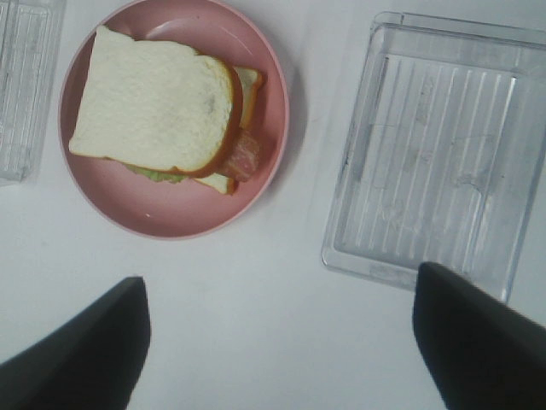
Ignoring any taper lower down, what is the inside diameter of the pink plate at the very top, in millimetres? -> around 195 millimeters
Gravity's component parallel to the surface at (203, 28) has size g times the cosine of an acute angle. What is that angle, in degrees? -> around 69 degrees
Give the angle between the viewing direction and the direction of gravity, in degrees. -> around 11 degrees
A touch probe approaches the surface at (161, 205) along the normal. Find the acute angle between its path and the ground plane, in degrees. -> around 76 degrees
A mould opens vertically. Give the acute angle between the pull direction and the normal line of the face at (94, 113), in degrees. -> around 5 degrees
